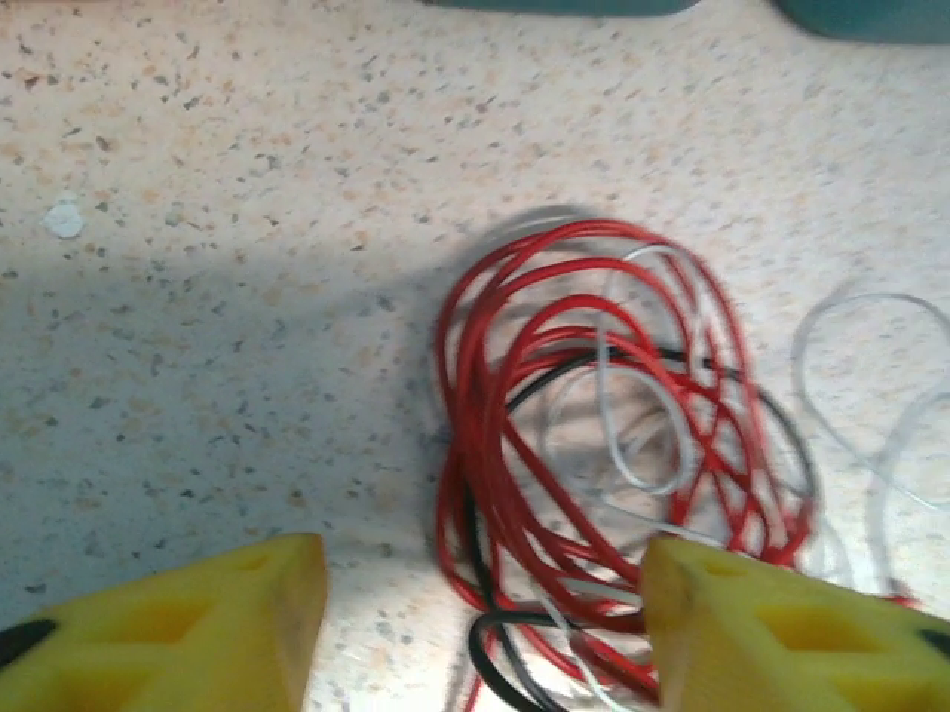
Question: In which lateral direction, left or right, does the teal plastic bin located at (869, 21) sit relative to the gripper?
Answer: Right.

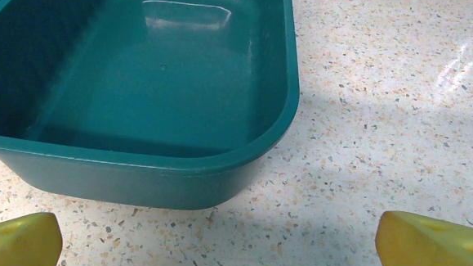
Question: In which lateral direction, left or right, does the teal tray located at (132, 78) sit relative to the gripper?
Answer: Left.

